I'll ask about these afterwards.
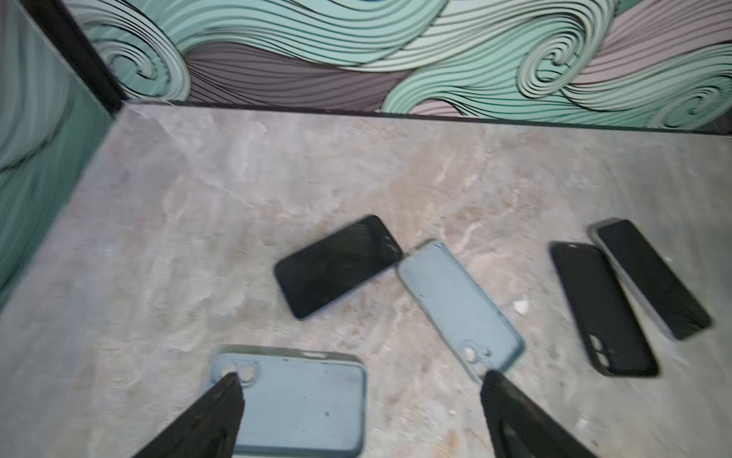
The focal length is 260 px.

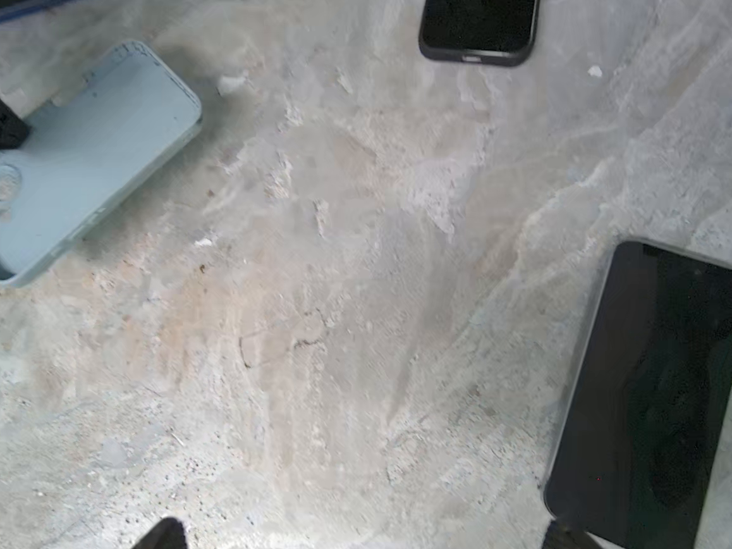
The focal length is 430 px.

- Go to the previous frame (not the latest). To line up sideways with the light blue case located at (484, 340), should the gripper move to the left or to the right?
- right
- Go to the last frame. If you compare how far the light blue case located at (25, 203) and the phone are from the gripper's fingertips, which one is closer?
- the phone
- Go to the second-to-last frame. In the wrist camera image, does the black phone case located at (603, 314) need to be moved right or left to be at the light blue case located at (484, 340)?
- left
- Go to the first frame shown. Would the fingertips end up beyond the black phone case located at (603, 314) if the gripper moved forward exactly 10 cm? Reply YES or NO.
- NO
